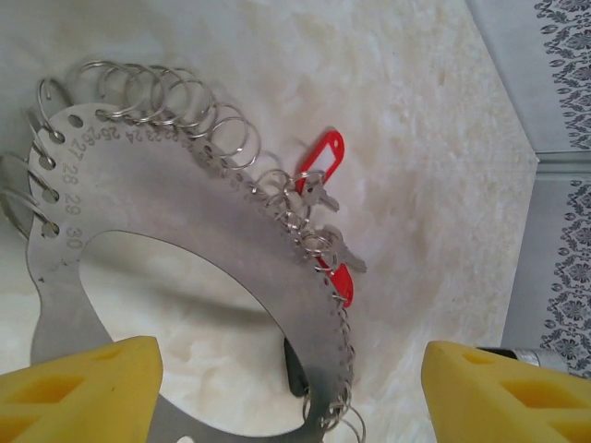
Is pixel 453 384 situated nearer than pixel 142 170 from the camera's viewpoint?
Yes

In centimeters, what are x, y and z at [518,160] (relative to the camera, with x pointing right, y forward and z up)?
(31.6, 49.7, 8.9)

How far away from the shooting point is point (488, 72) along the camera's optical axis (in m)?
0.383

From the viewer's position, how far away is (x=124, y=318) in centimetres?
14.3

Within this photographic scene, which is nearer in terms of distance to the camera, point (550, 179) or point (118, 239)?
point (118, 239)

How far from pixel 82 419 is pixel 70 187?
8.5 cm

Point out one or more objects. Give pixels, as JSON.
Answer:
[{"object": "keyring", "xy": [185, 204]}, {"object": "small wire split ring", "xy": [226, 138]}]

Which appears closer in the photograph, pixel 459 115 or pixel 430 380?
pixel 430 380

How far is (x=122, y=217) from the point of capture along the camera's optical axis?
0.134 m

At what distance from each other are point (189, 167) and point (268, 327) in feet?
0.321

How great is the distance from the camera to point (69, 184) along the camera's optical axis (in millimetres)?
122

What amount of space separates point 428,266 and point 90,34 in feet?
0.997

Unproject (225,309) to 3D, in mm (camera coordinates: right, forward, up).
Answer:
(-31, 177, -41)

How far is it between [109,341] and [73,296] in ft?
0.076

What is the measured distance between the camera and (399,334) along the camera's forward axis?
30.6 centimetres

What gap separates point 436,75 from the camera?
30.3 centimetres

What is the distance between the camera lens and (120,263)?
139 millimetres

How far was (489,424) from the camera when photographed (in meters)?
0.065
